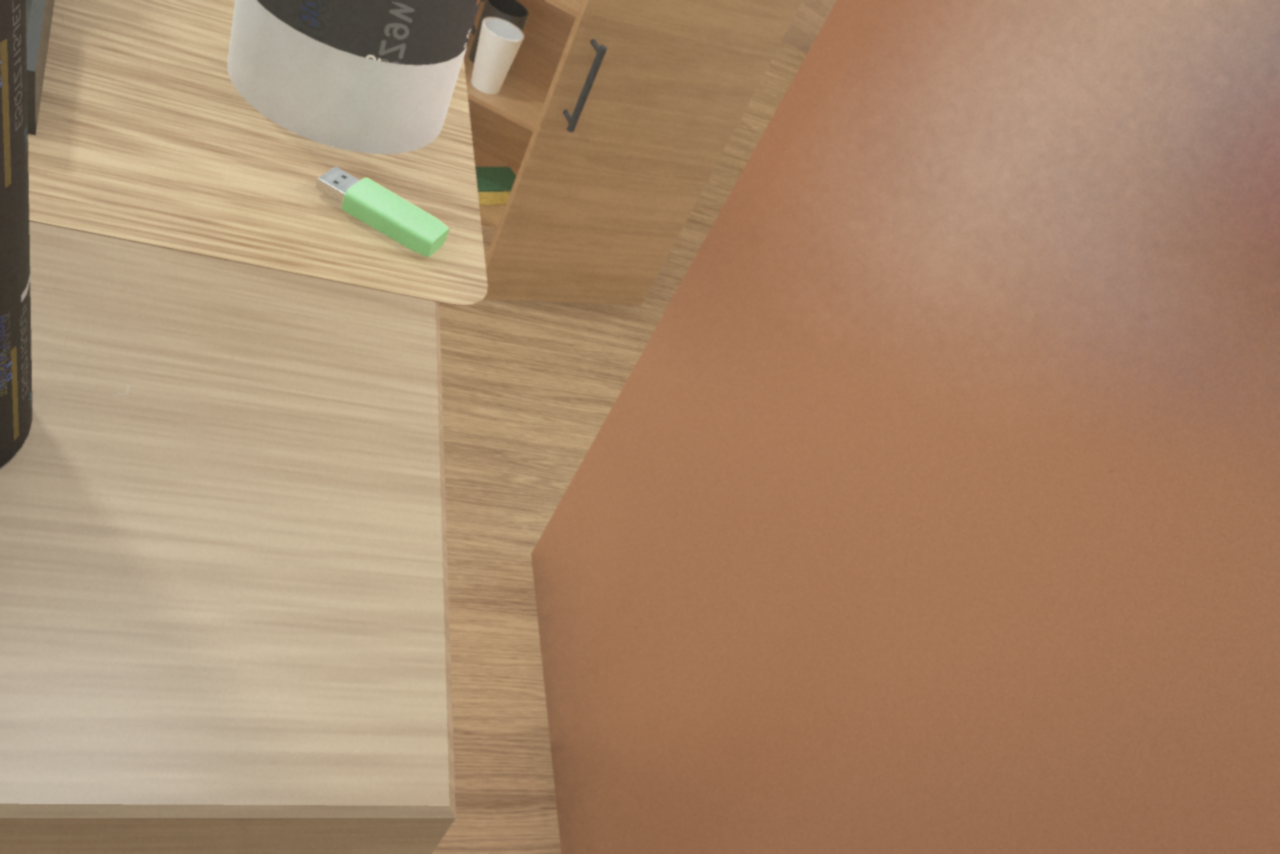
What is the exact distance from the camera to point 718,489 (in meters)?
0.85

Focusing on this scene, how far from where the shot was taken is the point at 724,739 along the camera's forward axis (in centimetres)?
77.6

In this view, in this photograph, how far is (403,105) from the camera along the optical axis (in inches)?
14.98

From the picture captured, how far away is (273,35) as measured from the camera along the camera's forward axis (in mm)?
358

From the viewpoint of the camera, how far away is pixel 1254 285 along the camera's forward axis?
1.407 ft

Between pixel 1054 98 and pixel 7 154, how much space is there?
20.95 inches

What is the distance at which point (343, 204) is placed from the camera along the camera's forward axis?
355 millimetres

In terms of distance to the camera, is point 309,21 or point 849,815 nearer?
point 309,21

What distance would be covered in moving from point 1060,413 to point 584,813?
0.69 meters

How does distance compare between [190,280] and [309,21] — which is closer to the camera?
[190,280]

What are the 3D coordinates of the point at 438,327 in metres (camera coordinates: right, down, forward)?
(-0.070, -0.034, 0.339)

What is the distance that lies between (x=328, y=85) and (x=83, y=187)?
0.10 m

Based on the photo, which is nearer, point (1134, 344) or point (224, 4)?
point (224, 4)

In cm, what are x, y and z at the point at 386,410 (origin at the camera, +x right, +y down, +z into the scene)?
(-7.8, -0.5, 30.2)

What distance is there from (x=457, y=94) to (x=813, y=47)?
0.47 m

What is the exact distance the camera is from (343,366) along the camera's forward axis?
0.31 m

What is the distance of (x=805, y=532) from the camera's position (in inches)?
28.26

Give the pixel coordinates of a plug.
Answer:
(385, 211)
